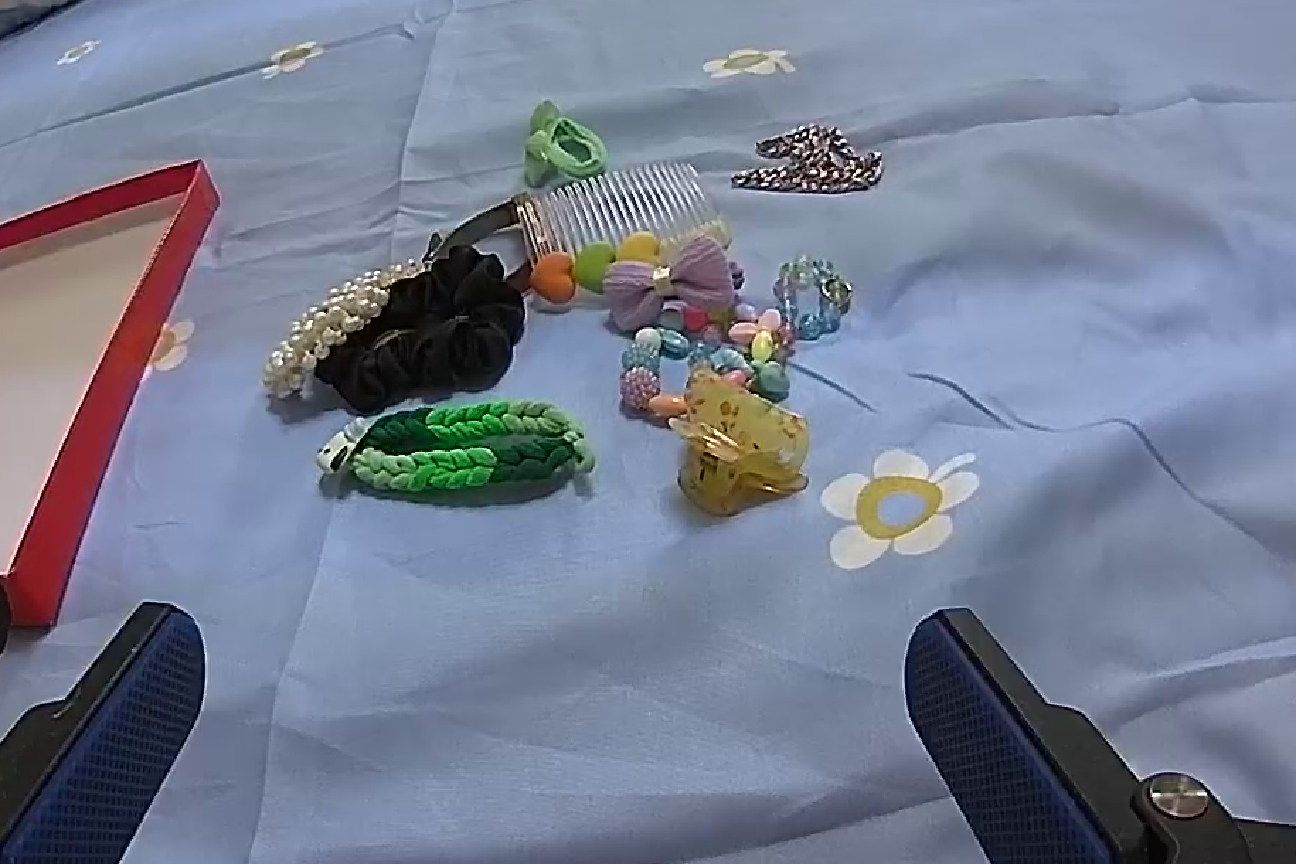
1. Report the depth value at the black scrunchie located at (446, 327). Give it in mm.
around 313 millimeters
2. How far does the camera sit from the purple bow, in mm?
around 301 millimeters
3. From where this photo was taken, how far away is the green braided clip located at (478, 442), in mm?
around 285 millimeters
